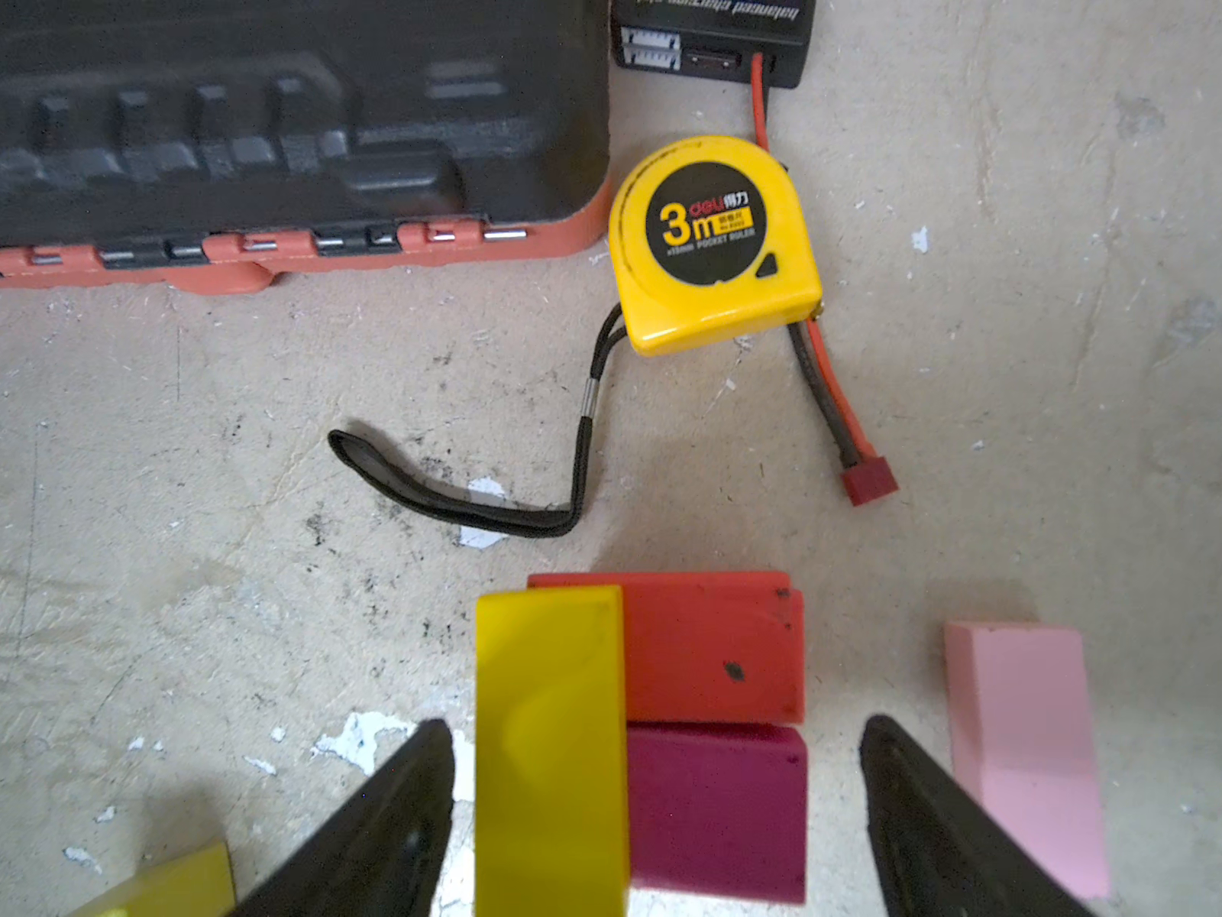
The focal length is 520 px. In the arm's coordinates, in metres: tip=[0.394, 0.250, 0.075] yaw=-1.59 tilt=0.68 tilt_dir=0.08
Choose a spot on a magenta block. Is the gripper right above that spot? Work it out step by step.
Magenta block: at (719, 781)
Where the gripper would land: (654, 723)
Error right in the image ~ 0.014 m
Error up in the image ~ -0.011 m
Image right, in the arm's axes = (cos(yaw), sin(yaw)) = (cos(-1.59), sin(-1.59)) = (-0.019, -1.000)
Image up, in the arm's axes = (-sin(yaw), cos(yaw)) = (1.000, -0.019)
Move = error right * image right + error up * image up = 0.014 * (-0.019, -1.000) + (-0.011) * (1.000, -0.019) = (-0.011, -0.014) m
Target = tip + move = (0.394, 0.250) + (-0.011, -0.014) = (0.383, 0.236) m
Distance to move = sqrt((-0.011)**2 + (-0.014)**2) = 0.018 m
Lined up (within 0.02 m)? 0.018 < 0.02, so yes
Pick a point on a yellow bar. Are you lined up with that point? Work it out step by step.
Yellow bar: at (551, 635)
Where the gripper would land: (654, 723)
Error right in the image ~ -0.019 m
Error up in the image ~ 0.018 m
Image right, in the arm's axes = (cos(yaw), sin(yaw)) = (cos(-1.59), sin(-1.59)) = (-0.019, -1.000)
Image up, in the arm's axes = (-sin(yaw), cos(yaw)) = (1.000, -0.019)
Move = error right * image right + error up * image up = -0.019 * (-0.019, -1.000) + 0.018 * (1.000, -0.019) = (0.018, 0.019) m
Target = tip + move = (0.394, 0.250) + (0.018, 0.019) = (0.412, 0.269) m
Distance to move = sqrt(0.018**2 + 0.019**2) = 0.026 m
Lined up (within 0.02 m)? 0.026 >= 0.02, so no
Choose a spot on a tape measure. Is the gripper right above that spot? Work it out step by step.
Tape measure: at (709, 234)
Where the gripper would land: (654, 723)
Error right in the image ~ 0.016 m
Error up in the image ~ 0.118 m
Image right, in the arm's axes = (cos(yaw), sin(yaw)) = (cos(-1.59), sin(-1.59)) = (-0.019, -1.000)
Image up, in the arm's axes = (-sin(yaw), cos(yaw)) = (1.000, -0.019)
Move = error right * image right + error up * image up = 0.016 * (-0.019, -1.000) + 0.118 * (1.000, -0.019) = (0.118, -0.018) m
Target = tip + move = (0.394, 0.250) + (0.118, -0.018) = (0.512, 0.232) m
Distance to move = sqrt(0.118**2 + (-0.018)**2) = 0.119 m
Lined up (within 0.02 m)? 0.119 >= 0.02, so no
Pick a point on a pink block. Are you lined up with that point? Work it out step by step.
Pink block: at (1024, 762)
Where the gripper would land: (654, 723)
Error right in the image ~ 0.094 m
Error up in the image ~ -0.016 m
Image right, in the arm's axes = (cos(yaw), sin(yaw)) = (cos(-1.59), sin(-1.59)) = (-0.019, -1.000)
Image up, in the arm's axes = (-sin(yaw), cos(yaw)) = (1.000, -0.019)
Move = error right * image right + error up * image up = 0.094 * (-0.019, -1.000) + (-0.016) * (1.000, -0.019) = (-0.018, -0.094) m
Target = tip + move = (0.394, 0.250) + (-0.018, -0.094) = (0.376, 0.156) m
Distance to move = sqrt((-0.018)**2 + (-0.094)**2) = 0.096 m
Lined up (within 0.02 m)? 0.096 >= 0.02, so no
